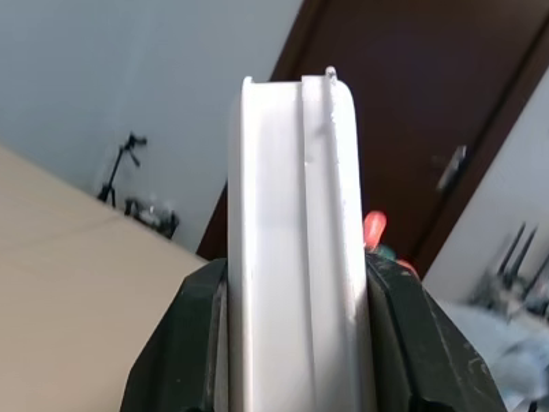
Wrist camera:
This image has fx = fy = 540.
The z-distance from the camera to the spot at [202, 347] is 9.0 centimeters.
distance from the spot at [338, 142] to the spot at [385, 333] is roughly 4.4 centimeters
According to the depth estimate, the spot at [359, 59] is 239.0 centimeters from the camera.
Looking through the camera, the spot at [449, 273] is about 248.8 centimeters away.
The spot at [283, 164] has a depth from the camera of 11.9 centimeters.
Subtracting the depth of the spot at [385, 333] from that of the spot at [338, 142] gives 2.3 centimeters.
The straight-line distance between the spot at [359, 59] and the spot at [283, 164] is 237.9 centimeters.
